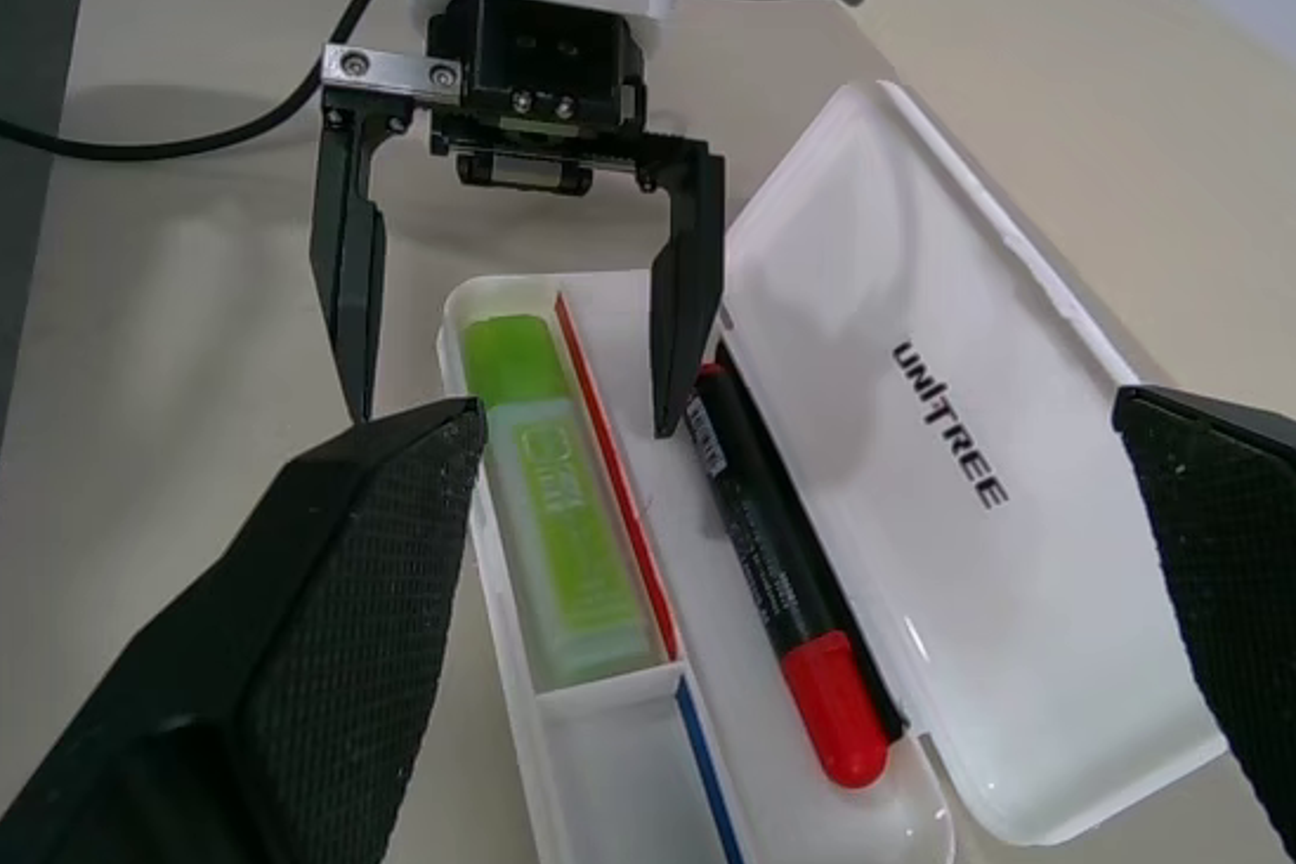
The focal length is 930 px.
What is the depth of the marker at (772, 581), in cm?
24.4
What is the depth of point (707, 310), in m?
0.249
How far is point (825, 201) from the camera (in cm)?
27.5
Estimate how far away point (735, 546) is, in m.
0.255
